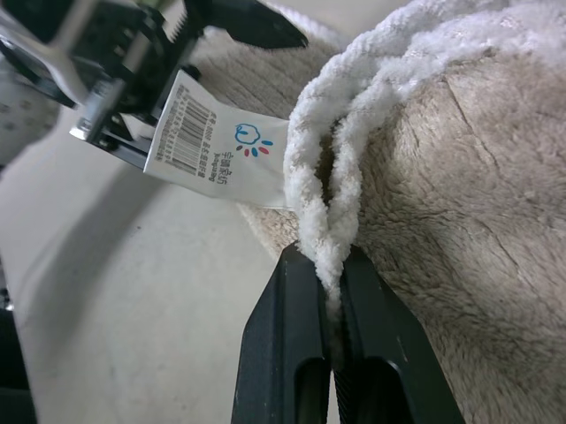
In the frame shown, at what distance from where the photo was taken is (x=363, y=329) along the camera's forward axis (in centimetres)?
6.2

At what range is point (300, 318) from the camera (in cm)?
6.3

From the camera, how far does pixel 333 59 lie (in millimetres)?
89

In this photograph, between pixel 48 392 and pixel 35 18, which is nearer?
pixel 35 18

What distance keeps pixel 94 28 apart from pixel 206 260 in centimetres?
12.6

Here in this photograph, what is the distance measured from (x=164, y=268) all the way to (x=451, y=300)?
171mm

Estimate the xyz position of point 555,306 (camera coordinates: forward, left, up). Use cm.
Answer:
(7.5, -6.1, -2.0)

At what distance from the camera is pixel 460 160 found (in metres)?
0.083

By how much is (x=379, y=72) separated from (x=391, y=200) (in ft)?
0.110

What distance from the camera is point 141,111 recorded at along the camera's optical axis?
18.7 centimetres

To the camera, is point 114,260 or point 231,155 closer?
point 231,155

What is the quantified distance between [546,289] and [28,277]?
0.343 meters

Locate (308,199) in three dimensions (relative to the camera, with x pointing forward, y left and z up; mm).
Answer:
(76, -7, 3)

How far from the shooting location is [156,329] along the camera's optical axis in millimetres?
198

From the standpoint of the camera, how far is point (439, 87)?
0.296 ft

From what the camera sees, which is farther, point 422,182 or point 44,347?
point 44,347

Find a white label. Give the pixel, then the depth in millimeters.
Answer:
[222,142], 134 millimeters

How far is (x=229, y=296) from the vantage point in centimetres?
18.2
